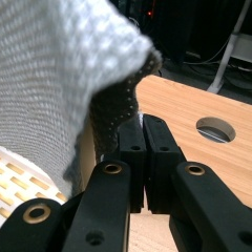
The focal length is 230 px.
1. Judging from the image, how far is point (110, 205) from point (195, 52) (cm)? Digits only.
193.2
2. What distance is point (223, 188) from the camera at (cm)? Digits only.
6.3
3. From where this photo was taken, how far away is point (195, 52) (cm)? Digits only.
180.9
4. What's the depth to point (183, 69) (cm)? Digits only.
175.7
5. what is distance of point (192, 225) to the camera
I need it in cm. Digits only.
6.7
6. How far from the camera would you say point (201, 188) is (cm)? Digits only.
6.3
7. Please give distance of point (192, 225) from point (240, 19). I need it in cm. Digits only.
145.6
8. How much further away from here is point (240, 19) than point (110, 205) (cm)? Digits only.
118.6
